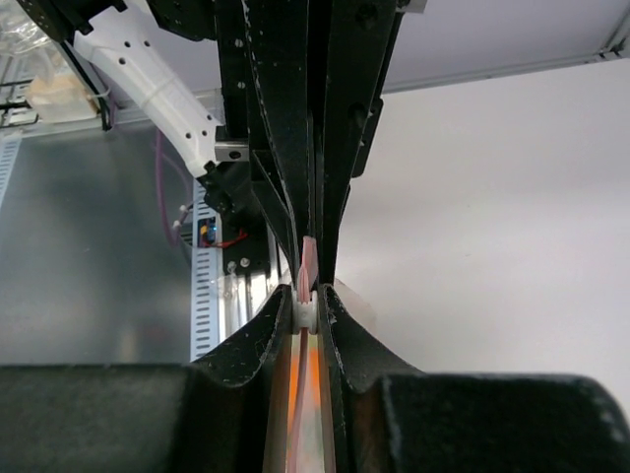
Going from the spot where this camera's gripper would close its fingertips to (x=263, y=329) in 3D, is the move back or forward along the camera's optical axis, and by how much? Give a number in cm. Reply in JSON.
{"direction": "back", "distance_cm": 5.1}

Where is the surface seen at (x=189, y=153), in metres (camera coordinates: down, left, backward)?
(-0.105, 0.152, -0.466)

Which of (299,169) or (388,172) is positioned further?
(388,172)

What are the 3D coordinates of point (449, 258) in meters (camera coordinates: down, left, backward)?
(0.027, -0.196, -0.562)

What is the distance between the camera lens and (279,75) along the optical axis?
0.447 feet

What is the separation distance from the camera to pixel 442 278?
0.549 meters

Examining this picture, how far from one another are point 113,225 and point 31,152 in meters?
0.265

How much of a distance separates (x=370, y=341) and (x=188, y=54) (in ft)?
2.439

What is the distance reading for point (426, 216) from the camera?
1.962 feet

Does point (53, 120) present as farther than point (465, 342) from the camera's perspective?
Yes

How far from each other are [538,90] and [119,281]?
2.624 feet

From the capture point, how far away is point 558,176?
0.616 metres

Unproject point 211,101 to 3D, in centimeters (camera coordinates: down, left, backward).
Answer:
(-26.9, 20.2, -74.6)

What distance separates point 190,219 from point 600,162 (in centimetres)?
67.7

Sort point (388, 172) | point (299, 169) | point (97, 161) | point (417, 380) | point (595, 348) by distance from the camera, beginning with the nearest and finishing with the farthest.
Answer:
point (417, 380) → point (299, 169) → point (595, 348) → point (388, 172) → point (97, 161)

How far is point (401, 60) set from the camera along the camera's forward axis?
75.6cm

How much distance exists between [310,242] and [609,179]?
0.666 metres

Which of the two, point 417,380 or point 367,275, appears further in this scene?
point 367,275

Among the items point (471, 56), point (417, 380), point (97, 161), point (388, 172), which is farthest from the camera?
point (471, 56)

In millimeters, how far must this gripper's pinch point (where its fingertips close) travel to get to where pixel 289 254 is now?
24

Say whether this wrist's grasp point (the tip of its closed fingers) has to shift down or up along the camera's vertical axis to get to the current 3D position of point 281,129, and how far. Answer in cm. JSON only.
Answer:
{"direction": "up", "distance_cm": 6.1}

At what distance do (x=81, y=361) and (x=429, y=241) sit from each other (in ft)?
1.714

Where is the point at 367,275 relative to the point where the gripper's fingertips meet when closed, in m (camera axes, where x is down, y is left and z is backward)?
(0.031, -0.080, -0.409)

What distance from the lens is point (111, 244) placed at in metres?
0.611

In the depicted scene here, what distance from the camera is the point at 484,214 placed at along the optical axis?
59.3 centimetres

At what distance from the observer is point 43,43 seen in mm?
688

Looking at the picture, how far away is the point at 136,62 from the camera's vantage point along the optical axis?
16.63 inches
